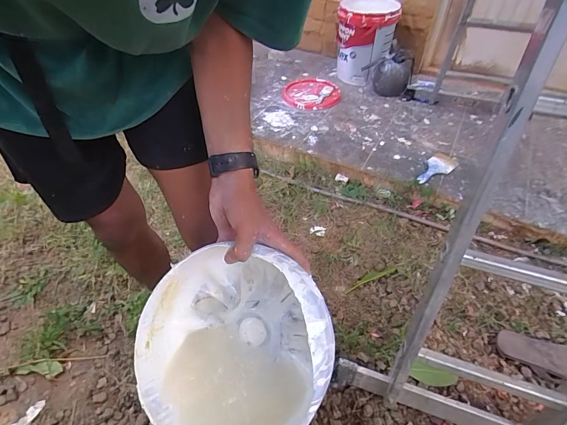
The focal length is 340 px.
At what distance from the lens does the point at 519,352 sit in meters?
0.886

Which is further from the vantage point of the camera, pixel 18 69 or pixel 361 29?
pixel 361 29

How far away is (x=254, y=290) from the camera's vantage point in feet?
1.682

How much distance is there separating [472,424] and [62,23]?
3.269 ft

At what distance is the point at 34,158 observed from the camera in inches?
18.76

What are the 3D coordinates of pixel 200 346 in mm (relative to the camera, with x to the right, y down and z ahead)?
(-123, 197, 498)

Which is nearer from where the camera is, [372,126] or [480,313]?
[480,313]

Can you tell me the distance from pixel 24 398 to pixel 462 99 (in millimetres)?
2003

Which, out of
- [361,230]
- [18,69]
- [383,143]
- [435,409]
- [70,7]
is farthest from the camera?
[383,143]

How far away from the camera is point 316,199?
4.360 ft

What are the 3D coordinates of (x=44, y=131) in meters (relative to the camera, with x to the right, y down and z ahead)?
(-0.306, -0.104, 0.432)

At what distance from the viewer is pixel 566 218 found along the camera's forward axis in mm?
1112

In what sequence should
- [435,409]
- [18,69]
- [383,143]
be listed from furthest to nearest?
[383,143]
[435,409]
[18,69]

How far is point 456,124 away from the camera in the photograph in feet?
5.153

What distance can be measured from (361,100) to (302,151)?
506 mm

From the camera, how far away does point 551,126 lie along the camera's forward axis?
142.3 cm

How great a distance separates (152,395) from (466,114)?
1.680 m

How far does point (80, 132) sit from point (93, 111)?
3.4cm

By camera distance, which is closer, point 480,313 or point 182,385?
point 182,385

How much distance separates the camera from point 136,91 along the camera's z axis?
457mm

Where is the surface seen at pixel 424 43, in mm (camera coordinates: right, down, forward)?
(731, -877, 1752)

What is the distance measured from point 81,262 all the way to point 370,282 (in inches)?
37.82

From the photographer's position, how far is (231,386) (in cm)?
46.8
